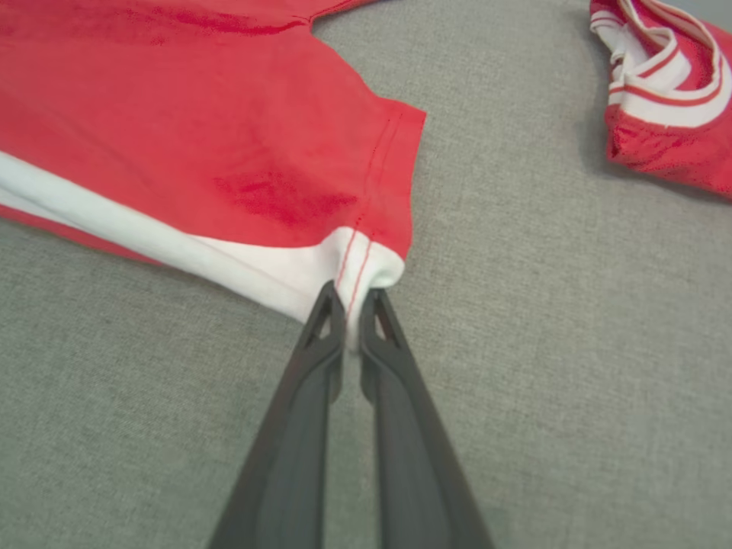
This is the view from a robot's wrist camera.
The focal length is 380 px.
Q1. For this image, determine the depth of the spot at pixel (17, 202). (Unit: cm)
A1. Approximately 16.7 cm

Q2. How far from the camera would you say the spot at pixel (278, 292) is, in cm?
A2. Approximately 15.5 cm

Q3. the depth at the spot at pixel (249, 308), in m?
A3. Approximately 0.164 m

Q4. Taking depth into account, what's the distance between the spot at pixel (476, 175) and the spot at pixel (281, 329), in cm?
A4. Approximately 12.6 cm

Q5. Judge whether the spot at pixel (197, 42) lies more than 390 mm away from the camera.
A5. No

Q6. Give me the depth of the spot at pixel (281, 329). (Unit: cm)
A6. Approximately 16.2 cm

